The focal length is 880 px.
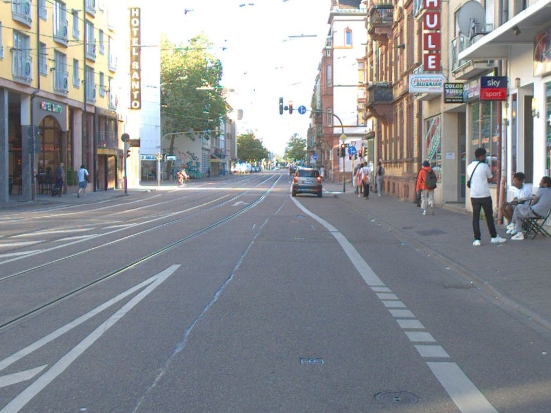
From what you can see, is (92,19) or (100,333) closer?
(100,333)

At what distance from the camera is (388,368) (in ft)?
23.1

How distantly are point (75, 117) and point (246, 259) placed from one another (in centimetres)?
4077

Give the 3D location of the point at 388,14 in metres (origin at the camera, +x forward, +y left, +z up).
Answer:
(44.66, -5.81, 9.37)

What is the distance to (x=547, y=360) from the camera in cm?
746

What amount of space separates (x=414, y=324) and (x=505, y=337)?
1.02 meters

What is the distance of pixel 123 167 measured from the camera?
223ft

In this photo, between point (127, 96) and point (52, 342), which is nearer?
point (52, 342)

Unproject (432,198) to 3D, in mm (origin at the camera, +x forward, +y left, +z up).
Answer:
(27153, -4890, 228)

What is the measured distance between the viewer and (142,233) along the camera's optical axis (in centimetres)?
2100

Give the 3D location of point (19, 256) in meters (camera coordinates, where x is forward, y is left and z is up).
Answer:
(15.67, 4.50, -0.84)

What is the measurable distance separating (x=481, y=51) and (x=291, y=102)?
3801cm

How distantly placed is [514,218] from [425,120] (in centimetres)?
1769

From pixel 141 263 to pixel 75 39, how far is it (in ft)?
131

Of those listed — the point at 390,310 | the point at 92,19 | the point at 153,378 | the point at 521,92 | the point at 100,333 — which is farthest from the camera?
the point at 92,19

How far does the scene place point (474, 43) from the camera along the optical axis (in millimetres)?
19297

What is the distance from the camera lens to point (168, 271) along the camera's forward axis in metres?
13.4

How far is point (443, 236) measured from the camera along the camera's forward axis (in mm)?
19191

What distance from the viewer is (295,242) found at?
18.7 meters

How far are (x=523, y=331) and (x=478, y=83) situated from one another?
15850mm

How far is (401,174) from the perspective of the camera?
137 feet

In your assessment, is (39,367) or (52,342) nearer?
(39,367)

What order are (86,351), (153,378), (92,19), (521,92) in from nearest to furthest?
1. (153,378)
2. (86,351)
3. (521,92)
4. (92,19)
